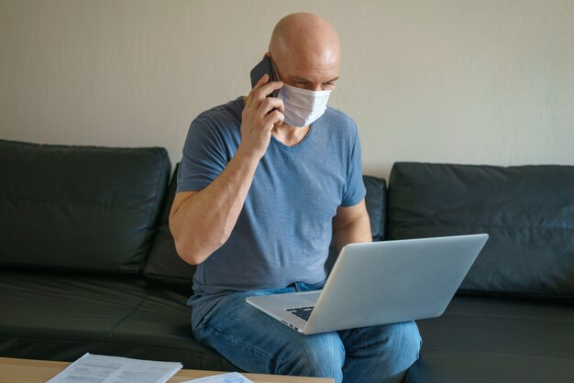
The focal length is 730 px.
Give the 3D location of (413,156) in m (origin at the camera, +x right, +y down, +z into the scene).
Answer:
(0.44, -0.12, 2.57)

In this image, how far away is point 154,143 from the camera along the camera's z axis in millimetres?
2666

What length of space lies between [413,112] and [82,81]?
3.92 feet

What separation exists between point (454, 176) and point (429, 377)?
87 centimetres

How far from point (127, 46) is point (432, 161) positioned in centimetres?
116

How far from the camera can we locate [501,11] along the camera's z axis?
2.48 metres

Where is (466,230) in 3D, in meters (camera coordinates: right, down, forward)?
(0.55, 0.12, 2.25)

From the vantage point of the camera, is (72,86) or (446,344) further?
(72,86)

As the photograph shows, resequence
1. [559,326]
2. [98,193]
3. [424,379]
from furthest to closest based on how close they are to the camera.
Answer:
[98,193], [559,326], [424,379]

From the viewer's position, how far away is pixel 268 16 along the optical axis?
8.38 ft

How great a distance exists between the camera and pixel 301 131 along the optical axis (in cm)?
188

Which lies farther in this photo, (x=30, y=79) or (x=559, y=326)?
(x=30, y=79)

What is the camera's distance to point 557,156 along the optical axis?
8.27ft

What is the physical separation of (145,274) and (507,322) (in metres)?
1.09

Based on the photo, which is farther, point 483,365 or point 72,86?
point 72,86

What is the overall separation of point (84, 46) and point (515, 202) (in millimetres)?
1594

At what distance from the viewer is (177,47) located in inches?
103

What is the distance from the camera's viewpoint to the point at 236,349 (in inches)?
65.4

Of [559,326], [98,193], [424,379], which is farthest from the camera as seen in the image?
[98,193]

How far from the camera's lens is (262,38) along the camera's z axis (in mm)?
2570

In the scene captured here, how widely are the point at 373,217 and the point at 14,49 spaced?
1456 mm

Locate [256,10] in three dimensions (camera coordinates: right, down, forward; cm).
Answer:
(-11, -63, 256)

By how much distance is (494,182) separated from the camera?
2297 millimetres
